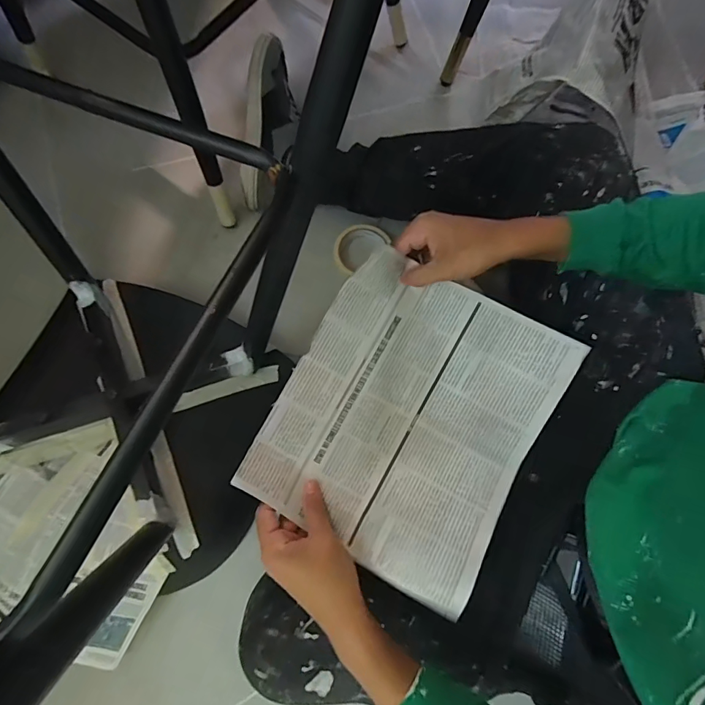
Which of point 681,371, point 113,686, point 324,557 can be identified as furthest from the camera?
point 113,686

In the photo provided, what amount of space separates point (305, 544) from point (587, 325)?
388mm

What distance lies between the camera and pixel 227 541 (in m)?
0.617

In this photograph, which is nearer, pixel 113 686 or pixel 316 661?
pixel 316 661

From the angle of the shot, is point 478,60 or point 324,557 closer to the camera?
point 324,557

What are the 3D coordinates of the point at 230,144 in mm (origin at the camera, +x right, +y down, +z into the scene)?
(-98, -166, 340)

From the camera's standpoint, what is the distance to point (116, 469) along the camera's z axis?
0.267m

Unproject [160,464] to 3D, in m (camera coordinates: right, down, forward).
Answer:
(-0.247, 0.145, 0.547)

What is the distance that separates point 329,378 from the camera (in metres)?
0.467

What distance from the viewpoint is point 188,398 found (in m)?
0.594

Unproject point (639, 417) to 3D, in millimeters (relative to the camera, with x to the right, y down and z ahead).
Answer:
(301, 69, 447)

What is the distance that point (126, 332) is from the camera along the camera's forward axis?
62.5cm

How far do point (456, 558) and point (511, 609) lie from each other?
0.341 ft

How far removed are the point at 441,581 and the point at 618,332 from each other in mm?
333

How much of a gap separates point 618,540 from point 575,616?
0.318ft

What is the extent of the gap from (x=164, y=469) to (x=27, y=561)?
0.188 metres

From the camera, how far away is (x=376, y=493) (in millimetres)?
451

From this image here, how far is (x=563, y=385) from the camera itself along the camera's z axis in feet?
1.448

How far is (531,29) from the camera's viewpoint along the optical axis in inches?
32.60

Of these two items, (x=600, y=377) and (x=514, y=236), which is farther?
(x=600, y=377)

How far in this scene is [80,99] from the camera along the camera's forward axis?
0.348 meters

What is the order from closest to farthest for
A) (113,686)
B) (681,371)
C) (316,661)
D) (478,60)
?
(316,661)
(681,371)
(113,686)
(478,60)

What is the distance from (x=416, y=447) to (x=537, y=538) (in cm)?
16.3
